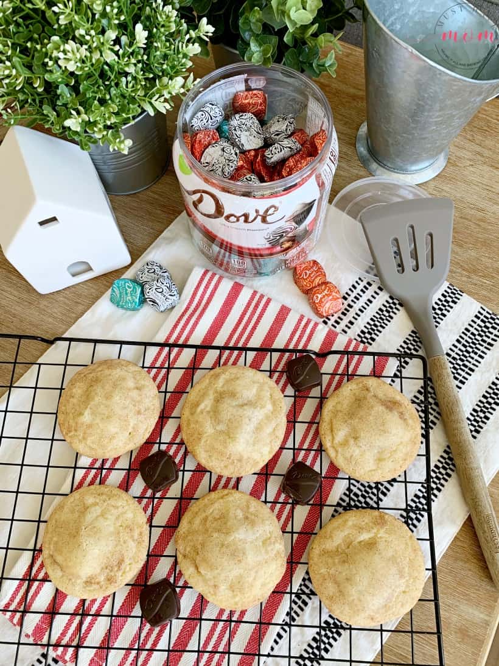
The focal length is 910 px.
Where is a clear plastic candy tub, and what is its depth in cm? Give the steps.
Location: (261, 206)
Edges: (251, 274), (265, 69)
Span in pixels = √((265 − 251)² + (274 − 69)²) = 205 px
Real span ≈ 15.3 cm
Depth = focal length × real span / span in pixels = 910 × 15.3 / 205 = 67.9 cm
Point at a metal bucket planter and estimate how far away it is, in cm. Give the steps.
Location: (137, 157)
Edges: (105, 188), (165, 119)
Span in pixels = √((165 − 105)² + (188 − 119)²) = 91 px
Real span ≈ 7.4 cm
Depth = focal length × real span / span in pixels = 910 × 7.4 / 91 = 74.0 cm
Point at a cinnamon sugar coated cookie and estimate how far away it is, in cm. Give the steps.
Location: (230, 549)
Edges: (207, 494), (255, 604)
Span in pixels = √((255 − 207)² + (604 − 494)²) = 120 px
Real span ≈ 8.6 cm
Depth = focal length × real span / span in pixels = 910 × 8.6 / 120 = 65.2 cm
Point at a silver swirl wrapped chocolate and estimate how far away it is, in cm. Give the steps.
Location: (220, 158)
Edges: (205, 169), (236, 148)
Span in pixels = √((236 − 205)² + (169 − 148)²) = 37 px
Real span ≈ 2.7 cm
Depth = focal length × real span / span in pixels = 910 × 2.7 / 37 = 66.4 cm
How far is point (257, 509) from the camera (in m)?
0.661
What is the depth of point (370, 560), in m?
0.642
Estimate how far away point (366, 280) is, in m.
0.744
